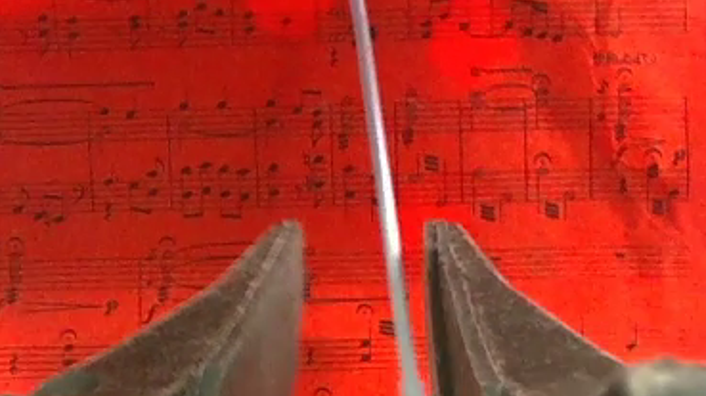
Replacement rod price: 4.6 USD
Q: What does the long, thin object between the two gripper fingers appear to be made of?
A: It appears to be made of metal or a pale, smooth plastic.
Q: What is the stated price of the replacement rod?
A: The stated price of the replacement rod is 4.6 USD.
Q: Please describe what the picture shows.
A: The picture shows two greyish-brown gripper fingers on either side of a thin, pale rod, above a red surface covered with black musical notation.
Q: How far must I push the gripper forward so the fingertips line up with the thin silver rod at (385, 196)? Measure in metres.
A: 0.021 metres
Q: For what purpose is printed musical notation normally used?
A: It is normally used to show musicians which notes to play or sing.
